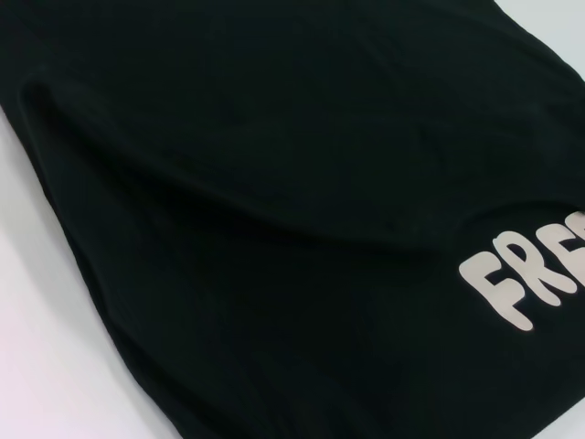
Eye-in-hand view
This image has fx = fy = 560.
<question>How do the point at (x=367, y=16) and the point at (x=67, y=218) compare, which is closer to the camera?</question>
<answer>The point at (x=67, y=218)</answer>
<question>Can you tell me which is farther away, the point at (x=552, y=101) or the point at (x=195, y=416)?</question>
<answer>The point at (x=552, y=101)</answer>
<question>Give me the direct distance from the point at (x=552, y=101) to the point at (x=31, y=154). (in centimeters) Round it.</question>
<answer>42 cm</answer>
